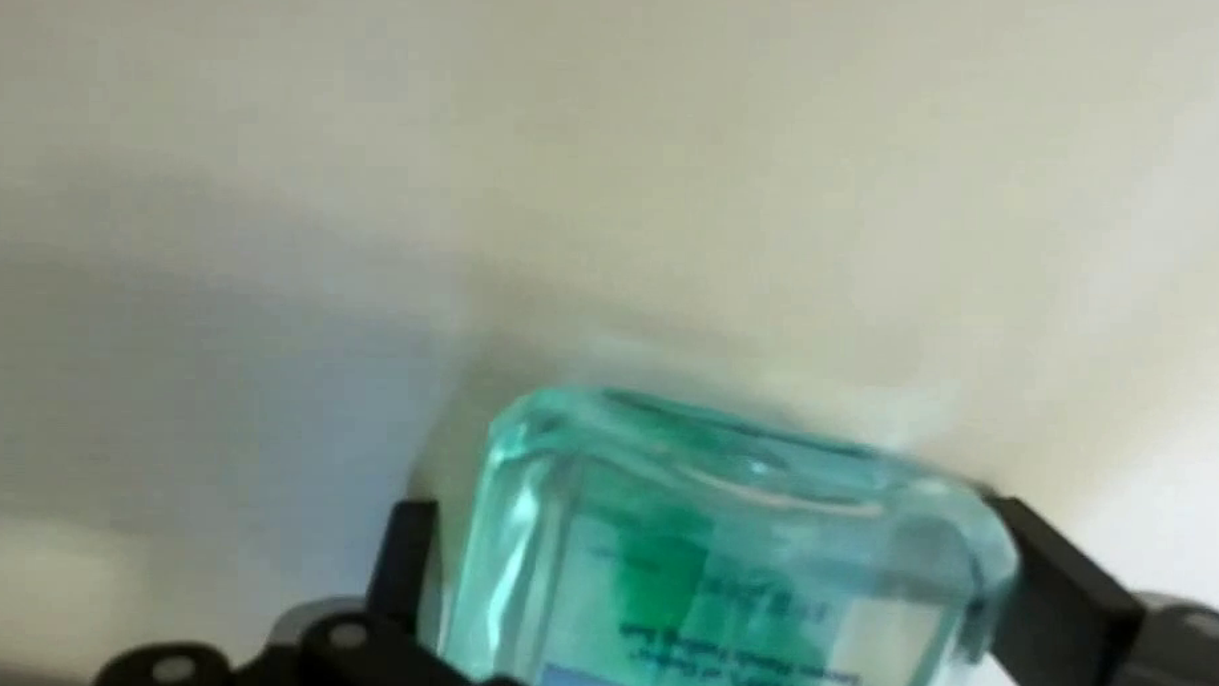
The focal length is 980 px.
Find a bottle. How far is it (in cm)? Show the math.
Pixel: (735, 578)
Edges: (469, 535), (981, 657)
Size in the image = √((981 - 469)² + (657 - 535)²) = 526 px
Real size ≈ 8.0 cm
Depth = focal length · real size / size in the image = 980 · 8.0 / 526 = 14.9 cm
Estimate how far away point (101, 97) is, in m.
0.144
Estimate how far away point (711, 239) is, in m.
0.149
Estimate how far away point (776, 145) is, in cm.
14.4
